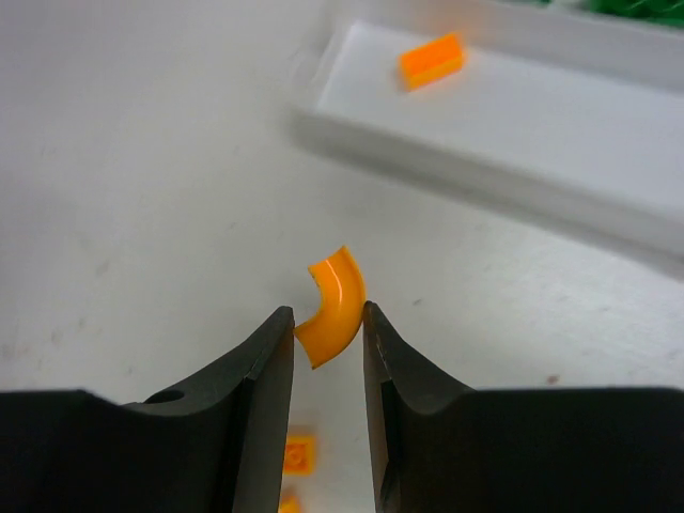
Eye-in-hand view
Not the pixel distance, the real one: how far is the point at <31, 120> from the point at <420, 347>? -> It's about 29.4 centimeters.
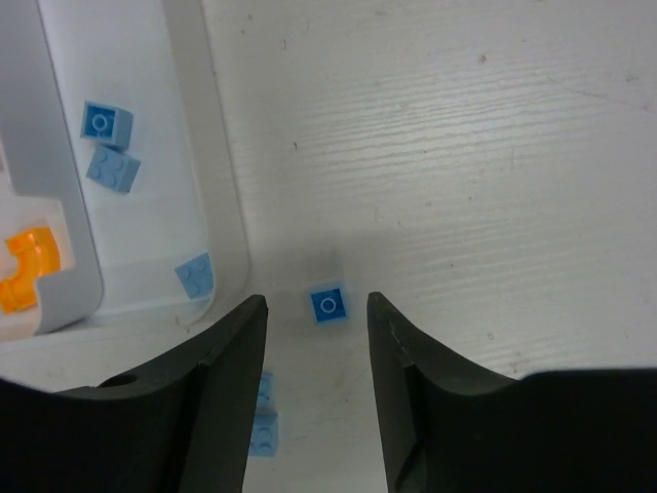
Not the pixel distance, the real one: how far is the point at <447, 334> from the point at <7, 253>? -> It's about 21.1 centimeters.
